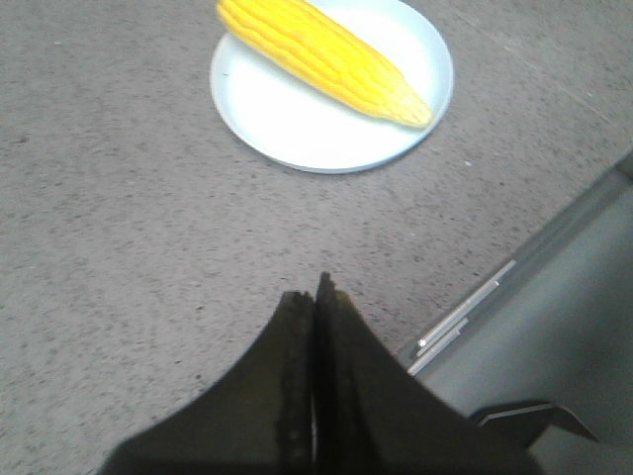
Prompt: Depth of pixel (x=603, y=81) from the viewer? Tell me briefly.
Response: Its depth is about 0.382 m.

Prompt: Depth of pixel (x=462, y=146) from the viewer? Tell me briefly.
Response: Its depth is about 0.358 m.

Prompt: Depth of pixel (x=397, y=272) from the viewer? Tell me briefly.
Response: Its depth is about 0.315 m.

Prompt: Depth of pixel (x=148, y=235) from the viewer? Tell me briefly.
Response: Its depth is about 0.333 m.

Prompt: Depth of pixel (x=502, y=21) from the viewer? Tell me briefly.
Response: Its depth is about 0.417 m.

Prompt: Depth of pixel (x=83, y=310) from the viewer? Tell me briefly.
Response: Its depth is about 0.310 m.

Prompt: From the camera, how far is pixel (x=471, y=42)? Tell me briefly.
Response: 0.408 m.

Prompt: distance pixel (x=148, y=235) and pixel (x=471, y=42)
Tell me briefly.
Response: Just about 0.300 m.

